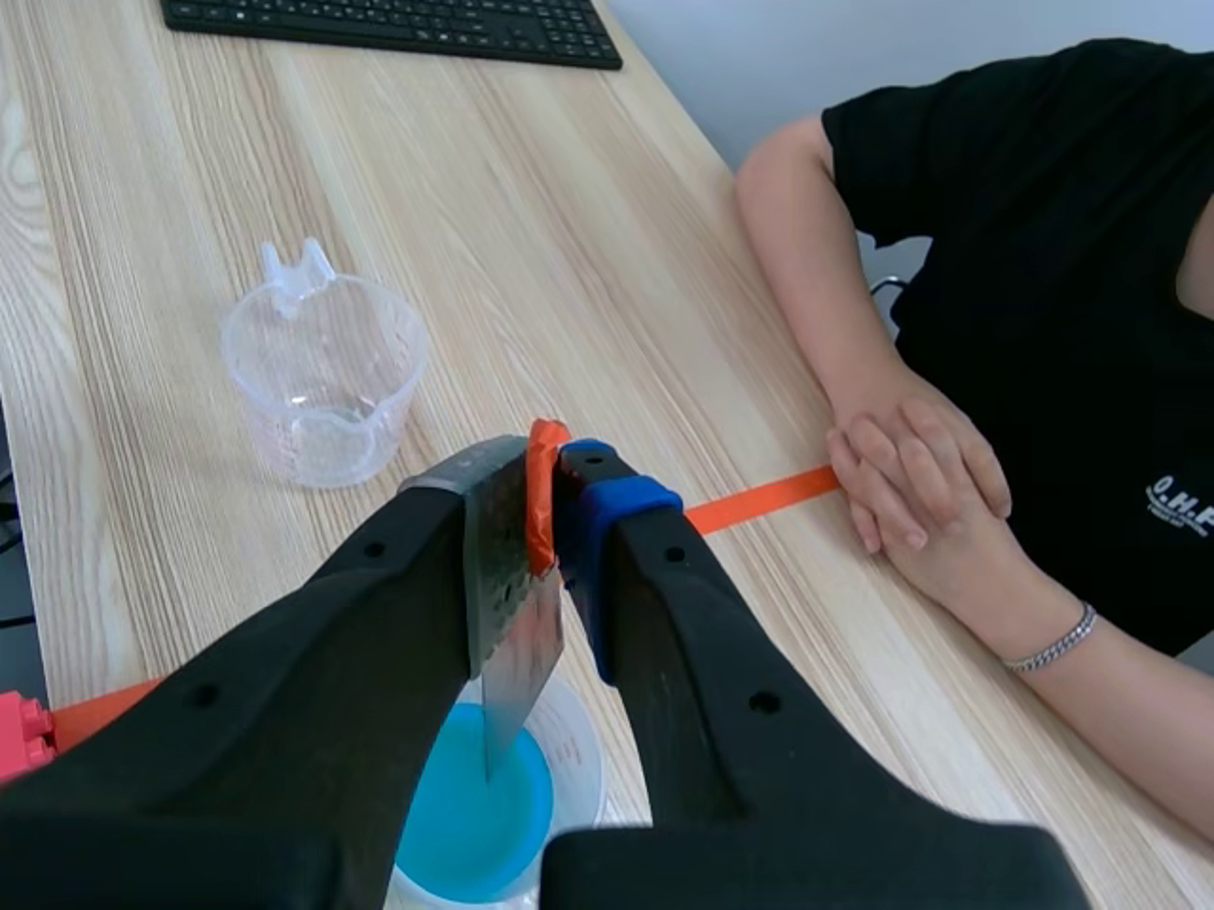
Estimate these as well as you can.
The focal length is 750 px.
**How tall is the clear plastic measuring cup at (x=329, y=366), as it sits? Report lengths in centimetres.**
9 centimeters

